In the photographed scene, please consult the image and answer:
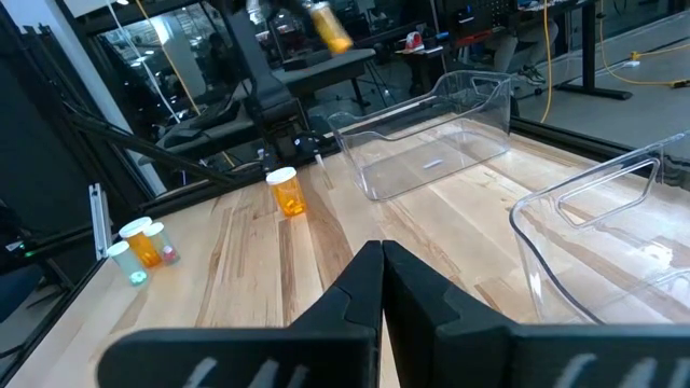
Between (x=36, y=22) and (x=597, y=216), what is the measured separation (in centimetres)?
413.2

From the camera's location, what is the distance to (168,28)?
3.381 meters

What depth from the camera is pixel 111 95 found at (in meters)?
3.292

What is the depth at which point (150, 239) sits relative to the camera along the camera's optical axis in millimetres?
489

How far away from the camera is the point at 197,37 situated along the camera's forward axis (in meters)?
3.471

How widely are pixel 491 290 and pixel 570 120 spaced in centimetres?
277.7

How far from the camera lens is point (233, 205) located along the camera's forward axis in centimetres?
64.9

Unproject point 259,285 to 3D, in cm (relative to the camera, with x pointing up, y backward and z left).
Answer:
(-10.6, -40.0, 10.6)

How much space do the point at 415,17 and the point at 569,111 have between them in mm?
1771

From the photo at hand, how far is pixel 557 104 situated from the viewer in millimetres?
2899

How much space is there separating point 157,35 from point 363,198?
12.408 feet

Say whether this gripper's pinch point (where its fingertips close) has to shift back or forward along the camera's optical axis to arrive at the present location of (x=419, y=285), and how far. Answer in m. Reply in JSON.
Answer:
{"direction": "back", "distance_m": 0.036}

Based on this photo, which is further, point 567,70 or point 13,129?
point 567,70

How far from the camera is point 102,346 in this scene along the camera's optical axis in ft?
1.253

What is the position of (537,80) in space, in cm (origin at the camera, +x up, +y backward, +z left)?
(115.0, -352.3, -189.7)

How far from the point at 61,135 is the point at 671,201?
0.872 m

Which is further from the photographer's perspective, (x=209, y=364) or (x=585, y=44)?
(x=585, y=44)

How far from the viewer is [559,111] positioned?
2.759 metres

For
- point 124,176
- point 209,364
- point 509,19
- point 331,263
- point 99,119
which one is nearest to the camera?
point 209,364

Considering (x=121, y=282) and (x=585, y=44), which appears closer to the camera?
(x=121, y=282)

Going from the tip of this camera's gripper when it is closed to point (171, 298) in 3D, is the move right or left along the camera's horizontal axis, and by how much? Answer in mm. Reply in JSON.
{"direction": "left", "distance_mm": 233}

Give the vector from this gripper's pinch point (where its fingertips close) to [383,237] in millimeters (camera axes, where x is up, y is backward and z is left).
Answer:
(-34, -304, -27)

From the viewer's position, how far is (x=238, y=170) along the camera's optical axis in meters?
0.768

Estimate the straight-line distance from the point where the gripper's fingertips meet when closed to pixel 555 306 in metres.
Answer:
0.219

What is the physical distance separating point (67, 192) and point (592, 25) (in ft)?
13.913

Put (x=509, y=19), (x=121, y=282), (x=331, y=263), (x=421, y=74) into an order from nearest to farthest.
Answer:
(x=331, y=263)
(x=121, y=282)
(x=509, y=19)
(x=421, y=74)

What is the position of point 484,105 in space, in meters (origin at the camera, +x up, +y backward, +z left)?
(0.121, -0.478, -0.184)
